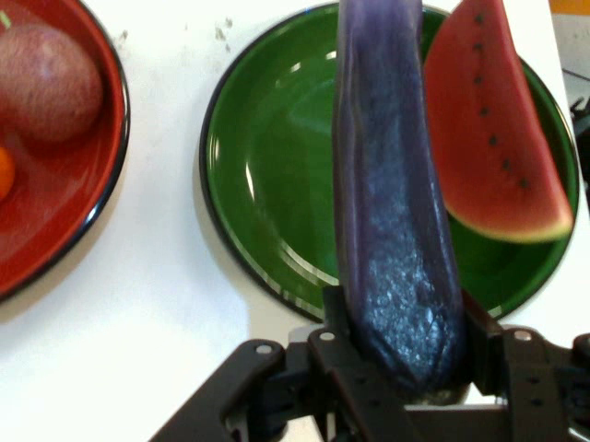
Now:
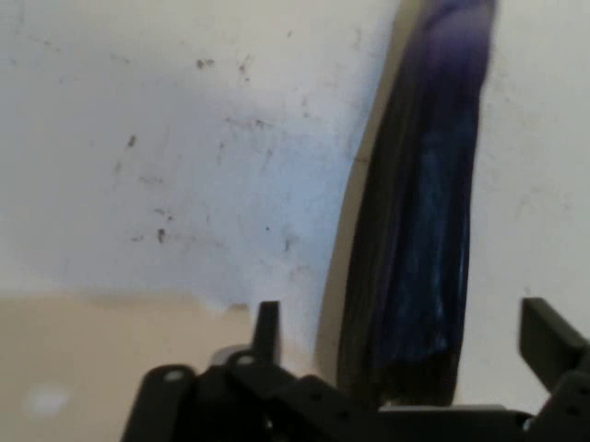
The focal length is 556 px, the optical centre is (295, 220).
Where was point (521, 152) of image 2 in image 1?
out of view
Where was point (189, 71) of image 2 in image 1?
out of view
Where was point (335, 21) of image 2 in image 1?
out of view
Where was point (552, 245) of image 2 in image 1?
out of view
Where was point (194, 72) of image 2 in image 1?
out of view
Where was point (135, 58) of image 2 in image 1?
out of view
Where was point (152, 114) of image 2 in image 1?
out of view
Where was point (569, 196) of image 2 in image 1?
out of view
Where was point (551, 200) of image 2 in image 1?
out of view
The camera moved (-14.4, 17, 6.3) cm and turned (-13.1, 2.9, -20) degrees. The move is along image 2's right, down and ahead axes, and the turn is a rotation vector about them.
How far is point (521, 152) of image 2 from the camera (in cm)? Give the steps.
In image 1: out of view, so can't triangulate
Depth ≈ 24.4 cm
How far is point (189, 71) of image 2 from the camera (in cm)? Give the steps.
In image 1: out of view, so can't triangulate
Depth ≈ 21.8 cm
